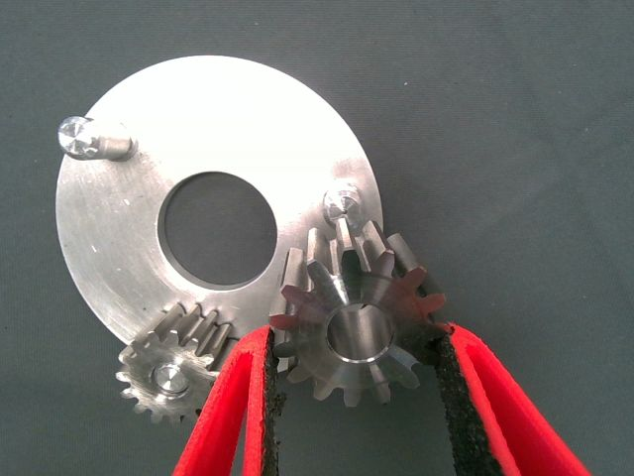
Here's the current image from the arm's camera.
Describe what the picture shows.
A gripper with red and black fingers holds a metal gear over a silver ring-shaped plate with upright pins, one of which carries another gear, on a dark surface.
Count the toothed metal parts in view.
Two
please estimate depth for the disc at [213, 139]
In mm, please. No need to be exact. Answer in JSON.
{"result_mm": 156}
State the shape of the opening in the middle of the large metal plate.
Round
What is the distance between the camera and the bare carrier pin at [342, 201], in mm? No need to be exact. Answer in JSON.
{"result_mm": 157}
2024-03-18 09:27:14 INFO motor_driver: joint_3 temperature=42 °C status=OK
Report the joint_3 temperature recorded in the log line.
The joint_3 temperature is 42 °C.
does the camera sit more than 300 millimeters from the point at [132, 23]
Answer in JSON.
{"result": false}
